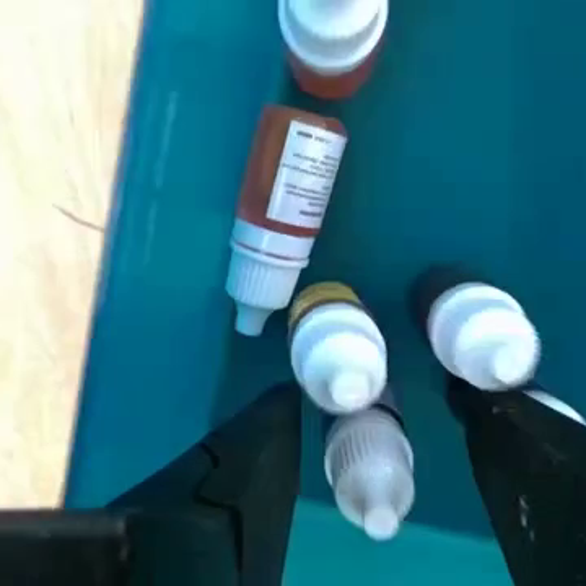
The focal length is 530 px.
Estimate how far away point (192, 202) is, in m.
0.119
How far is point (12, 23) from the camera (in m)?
0.112
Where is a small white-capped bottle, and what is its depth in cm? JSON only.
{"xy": [365, 469], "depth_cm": 8.7}
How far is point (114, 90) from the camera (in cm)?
11.5
